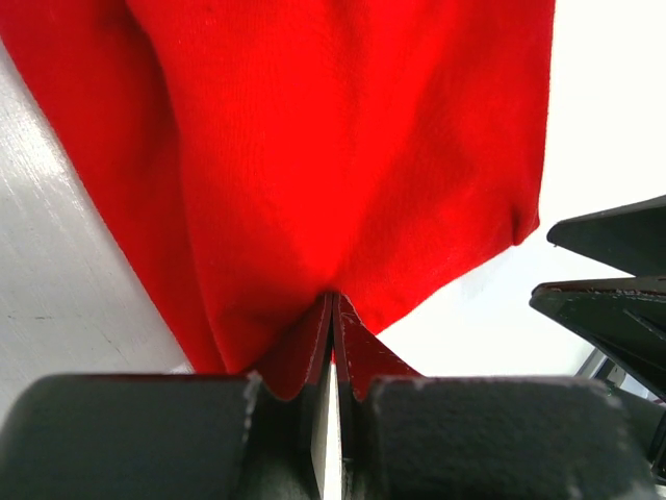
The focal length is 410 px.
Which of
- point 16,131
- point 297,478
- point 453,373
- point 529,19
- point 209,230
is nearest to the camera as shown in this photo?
point 297,478

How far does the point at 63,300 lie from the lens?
101mm

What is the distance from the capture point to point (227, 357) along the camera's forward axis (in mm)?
127

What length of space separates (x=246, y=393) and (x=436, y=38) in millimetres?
150

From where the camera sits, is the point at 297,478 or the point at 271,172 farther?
the point at 271,172

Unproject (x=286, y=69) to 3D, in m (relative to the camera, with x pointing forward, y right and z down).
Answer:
(0.114, -0.014, -0.053)

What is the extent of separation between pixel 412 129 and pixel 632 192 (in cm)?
34.7

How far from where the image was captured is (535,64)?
0.166 meters

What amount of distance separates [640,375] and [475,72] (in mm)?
138

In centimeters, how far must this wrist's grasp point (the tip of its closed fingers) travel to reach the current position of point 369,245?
2.6

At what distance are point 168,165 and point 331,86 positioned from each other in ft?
0.180

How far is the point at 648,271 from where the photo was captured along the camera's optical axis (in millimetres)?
192

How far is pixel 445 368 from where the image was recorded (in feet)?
0.766

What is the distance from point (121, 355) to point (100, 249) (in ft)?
0.102

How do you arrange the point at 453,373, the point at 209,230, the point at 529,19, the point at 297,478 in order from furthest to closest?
the point at 453,373 → the point at 529,19 → the point at 209,230 → the point at 297,478

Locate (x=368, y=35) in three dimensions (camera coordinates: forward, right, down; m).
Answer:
(0.127, 0.010, -0.069)

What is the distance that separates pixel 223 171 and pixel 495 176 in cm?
12.1

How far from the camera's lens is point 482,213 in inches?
7.24

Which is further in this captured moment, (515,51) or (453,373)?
(453,373)

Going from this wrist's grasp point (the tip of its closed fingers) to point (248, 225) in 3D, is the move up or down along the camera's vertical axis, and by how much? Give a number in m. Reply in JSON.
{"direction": "up", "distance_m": 0.026}

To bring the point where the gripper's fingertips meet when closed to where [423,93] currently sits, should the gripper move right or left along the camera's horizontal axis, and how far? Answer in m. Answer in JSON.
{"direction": "right", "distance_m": 0.034}

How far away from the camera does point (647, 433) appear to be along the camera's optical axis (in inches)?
16.69

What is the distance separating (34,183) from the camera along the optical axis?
3.60 inches

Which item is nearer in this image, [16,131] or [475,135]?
[16,131]

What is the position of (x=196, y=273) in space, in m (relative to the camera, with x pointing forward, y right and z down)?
(0.117, -0.040, 0.005)

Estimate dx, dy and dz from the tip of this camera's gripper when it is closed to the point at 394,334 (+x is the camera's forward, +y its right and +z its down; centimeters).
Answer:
(4.4, 3.0, 2.0)

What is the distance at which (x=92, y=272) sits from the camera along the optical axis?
104 millimetres
